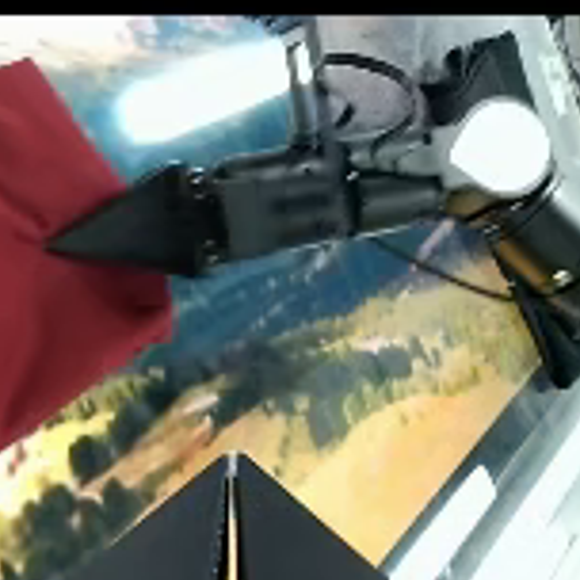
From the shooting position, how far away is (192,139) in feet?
2.132

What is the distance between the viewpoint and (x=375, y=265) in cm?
78.6

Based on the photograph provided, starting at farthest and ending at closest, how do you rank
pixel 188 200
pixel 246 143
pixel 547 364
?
pixel 547 364 → pixel 246 143 → pixel 188 200

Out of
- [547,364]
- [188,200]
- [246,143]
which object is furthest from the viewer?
[547,364]

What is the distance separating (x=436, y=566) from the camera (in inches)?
29.95

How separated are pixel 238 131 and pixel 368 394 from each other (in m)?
0.232

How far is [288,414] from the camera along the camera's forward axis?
0.666m

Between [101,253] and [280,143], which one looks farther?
[280,143]

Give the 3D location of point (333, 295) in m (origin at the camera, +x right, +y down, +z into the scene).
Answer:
(0.035, 0.005, 0.735)

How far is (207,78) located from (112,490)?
0.310 m

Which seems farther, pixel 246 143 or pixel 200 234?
pixel 246 143

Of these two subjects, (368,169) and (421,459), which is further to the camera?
(421,459)

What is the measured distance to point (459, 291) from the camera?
87.7 centimetres

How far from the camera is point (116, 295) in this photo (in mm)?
554

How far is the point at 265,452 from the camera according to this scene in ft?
2.097

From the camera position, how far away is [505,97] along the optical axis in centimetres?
93.1

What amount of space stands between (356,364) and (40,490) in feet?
1.024

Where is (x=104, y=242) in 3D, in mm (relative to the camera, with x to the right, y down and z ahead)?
(-100, -26, 492)

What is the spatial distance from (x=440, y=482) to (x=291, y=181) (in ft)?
1.323

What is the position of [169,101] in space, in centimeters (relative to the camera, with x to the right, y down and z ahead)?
(-8.3, -13.1, 64.1)

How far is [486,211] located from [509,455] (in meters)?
0.438

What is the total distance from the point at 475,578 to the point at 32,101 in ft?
1.729

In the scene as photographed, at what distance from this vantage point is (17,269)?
50.1 centimetres
